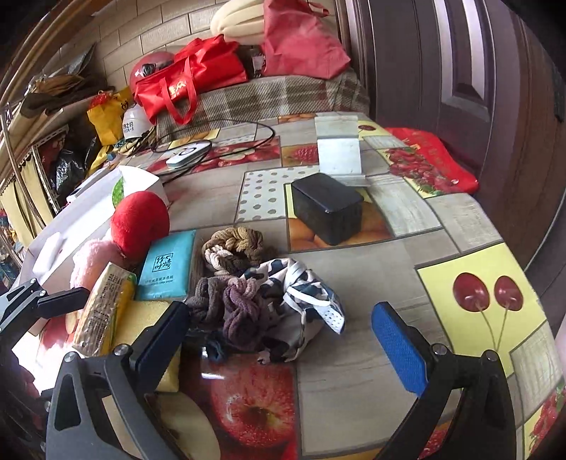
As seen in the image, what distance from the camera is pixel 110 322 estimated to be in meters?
0.101

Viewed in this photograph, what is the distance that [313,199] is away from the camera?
176 millimetres

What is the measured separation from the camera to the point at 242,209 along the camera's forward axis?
9.47 inches

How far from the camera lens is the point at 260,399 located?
0.329 ft

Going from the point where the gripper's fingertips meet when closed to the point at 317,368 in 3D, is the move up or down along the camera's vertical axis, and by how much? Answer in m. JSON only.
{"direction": "down", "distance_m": 0.039}

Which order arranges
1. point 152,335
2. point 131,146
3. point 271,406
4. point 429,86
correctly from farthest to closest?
point 131,146, point 429,86, point 271,406, point 152,335

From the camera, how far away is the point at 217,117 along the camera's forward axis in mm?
611

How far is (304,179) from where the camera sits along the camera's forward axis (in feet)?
0.661

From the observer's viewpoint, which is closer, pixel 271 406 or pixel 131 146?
pixel 271 406

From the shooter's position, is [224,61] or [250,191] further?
[224,61]

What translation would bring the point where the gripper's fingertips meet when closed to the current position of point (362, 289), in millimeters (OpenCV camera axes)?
(58, 0, 18)

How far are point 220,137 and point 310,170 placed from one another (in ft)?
0.986

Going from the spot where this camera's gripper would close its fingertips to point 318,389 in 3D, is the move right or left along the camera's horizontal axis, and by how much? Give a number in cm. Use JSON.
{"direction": "right", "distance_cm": 2.1}

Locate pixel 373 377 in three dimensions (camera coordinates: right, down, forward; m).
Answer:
(0.054, 0.080, 0.100)

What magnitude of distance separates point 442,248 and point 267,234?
6.45 inches

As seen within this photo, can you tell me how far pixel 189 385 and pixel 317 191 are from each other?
0.179 m

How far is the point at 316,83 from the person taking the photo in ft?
1.659

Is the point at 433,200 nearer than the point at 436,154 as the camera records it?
Yes

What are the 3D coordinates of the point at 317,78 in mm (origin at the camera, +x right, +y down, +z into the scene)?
(106, -465, 498)

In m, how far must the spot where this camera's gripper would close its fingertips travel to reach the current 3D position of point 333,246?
0.077

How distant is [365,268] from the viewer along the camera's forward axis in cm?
16.1

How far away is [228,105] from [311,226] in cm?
59.9

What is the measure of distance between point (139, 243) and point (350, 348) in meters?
0.183

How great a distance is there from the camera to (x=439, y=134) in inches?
18.46

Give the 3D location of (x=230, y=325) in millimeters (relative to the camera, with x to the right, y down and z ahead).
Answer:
(-26, 44, 104)

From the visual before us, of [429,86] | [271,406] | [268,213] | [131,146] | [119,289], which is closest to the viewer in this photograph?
[271,406]

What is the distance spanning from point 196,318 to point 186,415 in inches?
2.67
